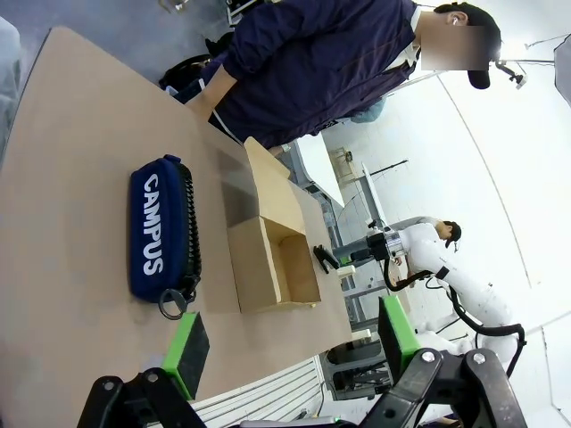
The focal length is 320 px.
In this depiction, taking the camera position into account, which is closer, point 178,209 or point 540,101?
point 178,209

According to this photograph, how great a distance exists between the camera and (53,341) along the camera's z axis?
0.897 feet

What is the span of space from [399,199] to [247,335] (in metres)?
4.218

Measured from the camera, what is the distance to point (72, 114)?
389mm

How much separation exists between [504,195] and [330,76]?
13.386 feet

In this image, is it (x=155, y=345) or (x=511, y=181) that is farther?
(x=511, y=181)

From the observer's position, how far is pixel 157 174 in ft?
1.470

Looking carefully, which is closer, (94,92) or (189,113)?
(94,92)

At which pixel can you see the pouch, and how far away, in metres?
(159, 227), 0.427 metres

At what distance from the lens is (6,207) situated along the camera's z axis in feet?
0.874

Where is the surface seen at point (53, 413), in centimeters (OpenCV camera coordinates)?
(-24.8, 20.8, 23.3)

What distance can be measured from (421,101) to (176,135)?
5025 mm

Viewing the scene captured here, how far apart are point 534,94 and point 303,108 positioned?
5.001 m

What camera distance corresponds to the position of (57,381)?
257 millimetres

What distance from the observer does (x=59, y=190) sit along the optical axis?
0.344 meters

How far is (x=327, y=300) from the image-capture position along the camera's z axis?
3.598 ft

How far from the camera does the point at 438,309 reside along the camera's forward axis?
3.458 meters

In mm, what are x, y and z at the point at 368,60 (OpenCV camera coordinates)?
(209, -405, 739)
